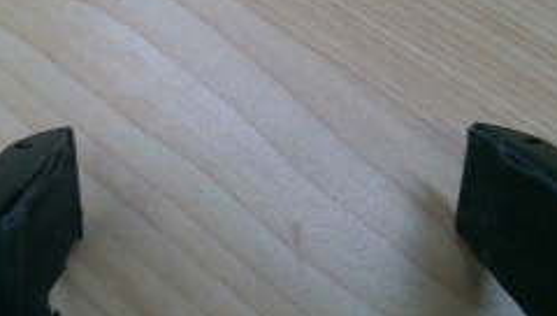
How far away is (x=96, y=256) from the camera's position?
98 mm

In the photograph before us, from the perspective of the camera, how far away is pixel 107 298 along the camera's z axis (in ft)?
0.313

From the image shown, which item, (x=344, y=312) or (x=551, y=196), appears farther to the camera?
(x=344, y=312)

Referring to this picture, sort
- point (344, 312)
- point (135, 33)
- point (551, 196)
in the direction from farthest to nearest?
1. point (135, 33)
2. point (344, 312)
3. point (551, 196)

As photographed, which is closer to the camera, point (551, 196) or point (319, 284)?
point (551, 196)

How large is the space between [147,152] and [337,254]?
4.5cm

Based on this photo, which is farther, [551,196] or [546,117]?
[546,117]

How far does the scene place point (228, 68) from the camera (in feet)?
0.392

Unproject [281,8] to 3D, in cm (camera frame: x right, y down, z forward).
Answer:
(0.1, -3.9, 12.9)

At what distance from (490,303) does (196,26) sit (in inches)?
3.48

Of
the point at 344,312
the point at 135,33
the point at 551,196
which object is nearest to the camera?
the point at 551,196

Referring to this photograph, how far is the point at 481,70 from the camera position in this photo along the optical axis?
0.126 metres

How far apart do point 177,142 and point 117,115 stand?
0.052ft

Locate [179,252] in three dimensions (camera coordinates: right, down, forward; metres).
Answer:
(-0.020, 0.019, 0.101)

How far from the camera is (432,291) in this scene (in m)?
0.103

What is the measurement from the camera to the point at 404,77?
0.123 meters

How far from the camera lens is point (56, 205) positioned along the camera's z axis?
2.93 inches

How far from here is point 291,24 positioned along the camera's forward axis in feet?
0.416

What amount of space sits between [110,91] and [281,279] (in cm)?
5.7

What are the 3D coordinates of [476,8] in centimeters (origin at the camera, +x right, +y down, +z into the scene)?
(5.1, -3.9, 13.4)

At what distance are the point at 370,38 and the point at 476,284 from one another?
0.061 metres

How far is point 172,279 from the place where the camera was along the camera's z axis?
0.323 feet

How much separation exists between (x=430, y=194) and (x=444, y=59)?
3.6 centimetres
